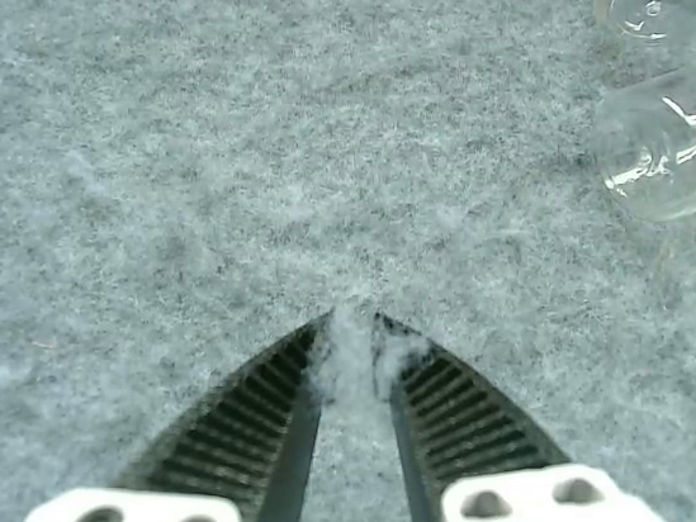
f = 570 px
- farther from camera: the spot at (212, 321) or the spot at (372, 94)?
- the spot at (372, 94)
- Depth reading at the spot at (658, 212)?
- 18.5 cm
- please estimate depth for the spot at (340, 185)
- 18.1 cm
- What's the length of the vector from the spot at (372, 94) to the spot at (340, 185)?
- 3.6 cm
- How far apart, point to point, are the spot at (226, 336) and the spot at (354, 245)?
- 4.6 cm
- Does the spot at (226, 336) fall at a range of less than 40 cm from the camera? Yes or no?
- yes
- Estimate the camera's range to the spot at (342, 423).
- 15.8 cm
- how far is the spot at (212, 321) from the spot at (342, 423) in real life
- 4.7 cm
